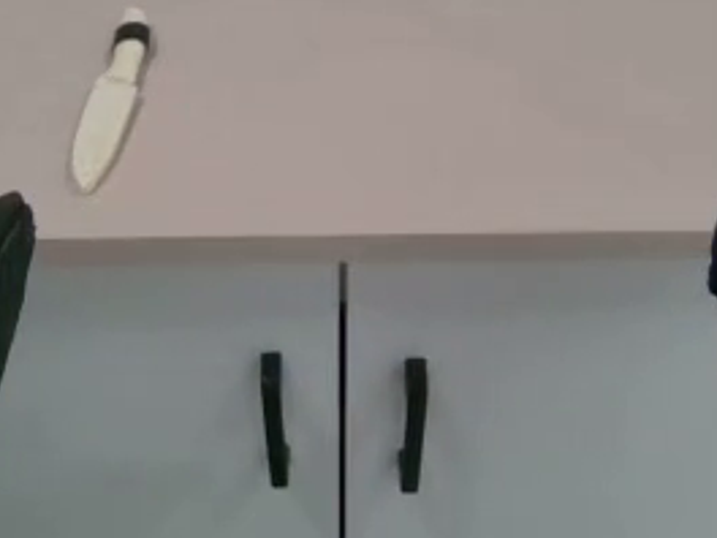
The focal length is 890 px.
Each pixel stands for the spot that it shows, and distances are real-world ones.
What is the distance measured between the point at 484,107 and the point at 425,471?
229mm

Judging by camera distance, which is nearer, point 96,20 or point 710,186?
point 710,186

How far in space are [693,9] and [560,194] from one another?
24.4 centimetres

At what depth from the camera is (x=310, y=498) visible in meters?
0.582

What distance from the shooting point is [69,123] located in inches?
19.63

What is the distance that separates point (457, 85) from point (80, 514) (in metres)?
0.380

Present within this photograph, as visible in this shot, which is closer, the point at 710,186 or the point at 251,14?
the point at 710,186

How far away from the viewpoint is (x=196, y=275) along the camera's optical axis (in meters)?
0.441

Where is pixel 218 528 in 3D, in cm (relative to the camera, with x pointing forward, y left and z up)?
(60.6, 9.8, -17.9)

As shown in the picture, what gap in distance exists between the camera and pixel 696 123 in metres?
0.505

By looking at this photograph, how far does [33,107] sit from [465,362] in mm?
293

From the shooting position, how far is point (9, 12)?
60.6 centimetres

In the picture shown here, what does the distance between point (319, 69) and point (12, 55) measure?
0.202 metres

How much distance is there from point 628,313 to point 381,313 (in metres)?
0.130

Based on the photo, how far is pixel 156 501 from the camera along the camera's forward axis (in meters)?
0.584

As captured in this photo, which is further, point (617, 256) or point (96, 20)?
point (96, 20)

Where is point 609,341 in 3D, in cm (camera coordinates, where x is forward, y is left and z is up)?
(48.4, -13.5, -3.9)

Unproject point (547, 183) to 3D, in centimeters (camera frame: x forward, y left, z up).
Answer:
(46.2, -9.7, 4.4)

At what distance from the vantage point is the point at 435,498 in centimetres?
58.5

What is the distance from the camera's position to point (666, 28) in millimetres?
589

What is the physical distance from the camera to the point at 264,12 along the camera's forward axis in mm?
602
